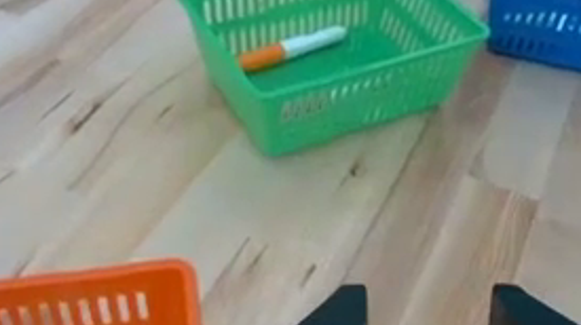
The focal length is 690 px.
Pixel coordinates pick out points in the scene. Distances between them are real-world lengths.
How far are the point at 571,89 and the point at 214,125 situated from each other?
0.781ft

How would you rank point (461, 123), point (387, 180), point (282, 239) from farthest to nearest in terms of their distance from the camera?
1. point (461, 123)
2. point (387, 180)
3. point (282, 239)

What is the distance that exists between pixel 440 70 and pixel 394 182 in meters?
0.07

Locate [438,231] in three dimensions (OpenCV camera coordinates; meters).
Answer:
(0.079, 0.036, 0.355)

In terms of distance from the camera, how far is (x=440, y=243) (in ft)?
1.15

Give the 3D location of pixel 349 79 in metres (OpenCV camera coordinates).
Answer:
(0.032, -0.043, 0.361)

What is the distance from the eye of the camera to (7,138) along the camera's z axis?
39.5 centimetres

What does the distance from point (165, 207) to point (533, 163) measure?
0.21m

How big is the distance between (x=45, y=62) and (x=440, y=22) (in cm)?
24.5

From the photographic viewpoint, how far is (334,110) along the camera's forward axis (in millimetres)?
377

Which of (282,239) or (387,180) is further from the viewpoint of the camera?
(387,180)

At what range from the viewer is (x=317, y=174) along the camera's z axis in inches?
15.04

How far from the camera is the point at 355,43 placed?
1.561 feet

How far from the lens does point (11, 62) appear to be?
17.42 inches

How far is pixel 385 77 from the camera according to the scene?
37.5 cm

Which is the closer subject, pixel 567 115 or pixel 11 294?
pixel 11 294

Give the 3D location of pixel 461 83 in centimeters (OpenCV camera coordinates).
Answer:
(11.4, -5.2, 44.6)

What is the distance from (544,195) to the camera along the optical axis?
376mm

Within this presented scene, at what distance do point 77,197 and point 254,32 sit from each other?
15.3 centimetres

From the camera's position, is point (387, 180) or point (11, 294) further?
point (387, 180)

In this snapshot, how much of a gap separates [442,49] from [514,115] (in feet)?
0.27

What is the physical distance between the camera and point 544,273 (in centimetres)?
33.7

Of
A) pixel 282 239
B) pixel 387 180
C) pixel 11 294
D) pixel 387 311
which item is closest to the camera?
pixel 11 294
